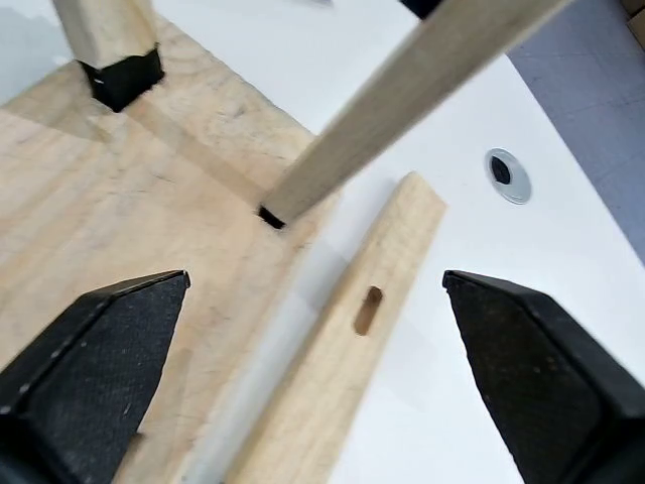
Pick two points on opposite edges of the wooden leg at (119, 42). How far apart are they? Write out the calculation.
True size ~ 3.4 cm
Edge pixels: (77, 59), (154, 29)
Apparent size = sqrt((154 - 77)**2 + (59 - 29)**2) = 83 px
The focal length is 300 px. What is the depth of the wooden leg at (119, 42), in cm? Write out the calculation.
Distance from the camera = focal length * true size / apparent size = 300 * 3.4 / 83 = 12.3 cm
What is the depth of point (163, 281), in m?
0.084
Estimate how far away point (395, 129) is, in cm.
9.5
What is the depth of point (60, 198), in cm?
12.0
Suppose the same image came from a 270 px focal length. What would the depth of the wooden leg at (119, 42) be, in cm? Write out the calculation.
Distance from the camera = focal length * true size / apparent size = 270 * 3.4 / 83 = 11.1 cm
